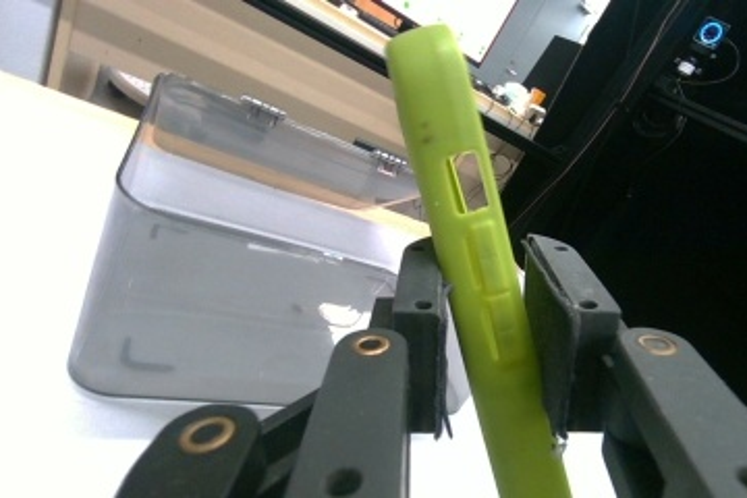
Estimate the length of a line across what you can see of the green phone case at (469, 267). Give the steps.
True size: about 1.4 cm
Edges: (445, 274), (513, 257)
Apparent size = sqrt((513 - 445)^2 + (274 - 257)^2) = 70 px
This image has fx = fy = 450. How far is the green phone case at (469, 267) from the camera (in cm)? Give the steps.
Distance from the camera = focal length * true size / apparent size = 450 * 1.4 / 70 = 9.0 cm
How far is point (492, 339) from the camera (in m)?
0.09
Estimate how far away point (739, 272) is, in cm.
115.4
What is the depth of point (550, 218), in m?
1.53
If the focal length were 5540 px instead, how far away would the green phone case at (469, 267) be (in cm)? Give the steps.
Distance from the camera = focal length * true size / apparent size = 5540 * 1.4 / 70 = 110.8 cm
